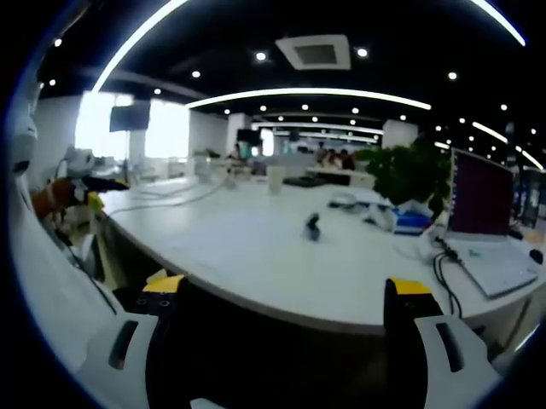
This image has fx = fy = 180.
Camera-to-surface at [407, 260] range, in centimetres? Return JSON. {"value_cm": 30.3}
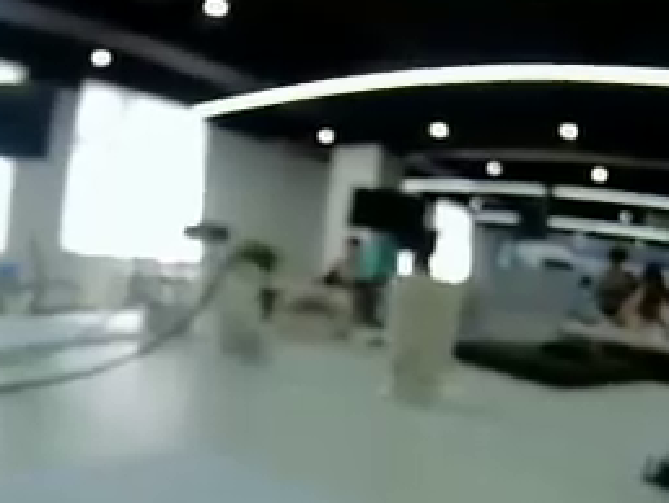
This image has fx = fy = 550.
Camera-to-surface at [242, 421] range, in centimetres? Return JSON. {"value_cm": 41.1}
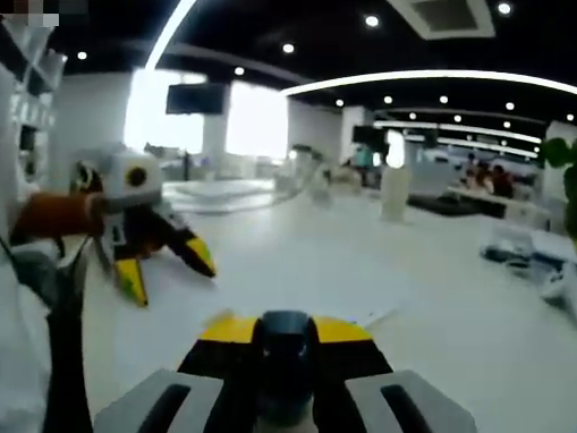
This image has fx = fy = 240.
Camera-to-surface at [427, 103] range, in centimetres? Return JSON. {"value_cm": 465.9}
